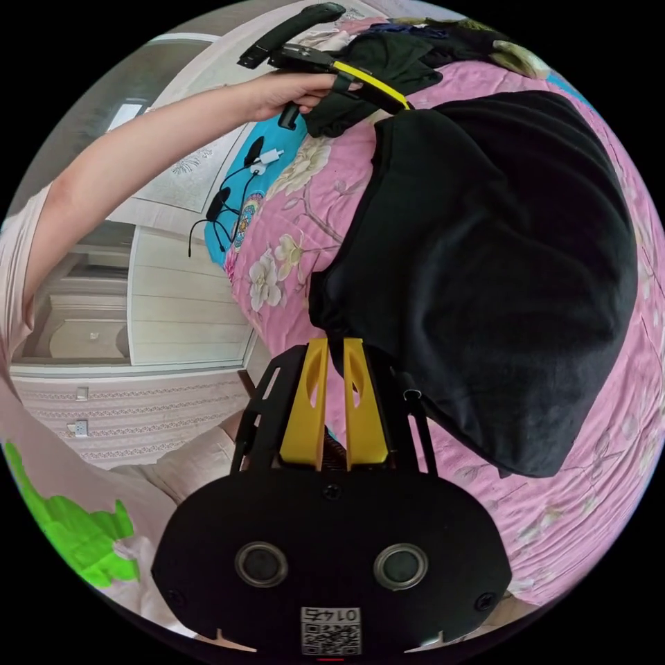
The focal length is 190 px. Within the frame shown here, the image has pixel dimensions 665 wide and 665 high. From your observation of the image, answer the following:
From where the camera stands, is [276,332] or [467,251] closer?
[467,251]

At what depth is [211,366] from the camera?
1673mm

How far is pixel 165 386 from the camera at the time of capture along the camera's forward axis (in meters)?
1.274

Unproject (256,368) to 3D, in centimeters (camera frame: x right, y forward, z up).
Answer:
(-75.9, 179.6, -30.0)

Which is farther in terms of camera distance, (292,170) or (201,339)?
(201,339)

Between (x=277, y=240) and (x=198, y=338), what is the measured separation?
148.1cm

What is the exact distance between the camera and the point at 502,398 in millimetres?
145

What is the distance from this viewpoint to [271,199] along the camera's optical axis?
40.3 centimetres

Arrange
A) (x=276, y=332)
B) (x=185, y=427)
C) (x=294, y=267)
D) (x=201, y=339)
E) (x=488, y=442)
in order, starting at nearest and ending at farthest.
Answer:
(x=488, y=442) < (x=294, y=267) < (x=276, y=332) < (x=185, y=427) < (x=201, y=339)

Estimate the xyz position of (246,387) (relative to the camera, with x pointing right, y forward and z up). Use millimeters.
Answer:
(-868, 1764, -487)

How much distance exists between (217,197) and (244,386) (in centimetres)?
161.0

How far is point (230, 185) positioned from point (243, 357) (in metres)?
1.638

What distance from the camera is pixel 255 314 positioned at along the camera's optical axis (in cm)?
46.1

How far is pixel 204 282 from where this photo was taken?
1.176m

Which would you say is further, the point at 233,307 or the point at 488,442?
the point at 233,307

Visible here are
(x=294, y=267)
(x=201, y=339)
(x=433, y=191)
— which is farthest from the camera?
(x=201, y=339)

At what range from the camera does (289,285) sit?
36.0cm

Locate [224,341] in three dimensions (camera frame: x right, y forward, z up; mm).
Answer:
(-1012, 1629, -34)

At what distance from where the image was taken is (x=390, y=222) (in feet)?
0.736

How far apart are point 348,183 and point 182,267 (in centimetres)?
125.7

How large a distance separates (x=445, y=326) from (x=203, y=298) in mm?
1556

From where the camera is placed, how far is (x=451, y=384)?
6.92 inches

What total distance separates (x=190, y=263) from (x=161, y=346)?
28.59 inches
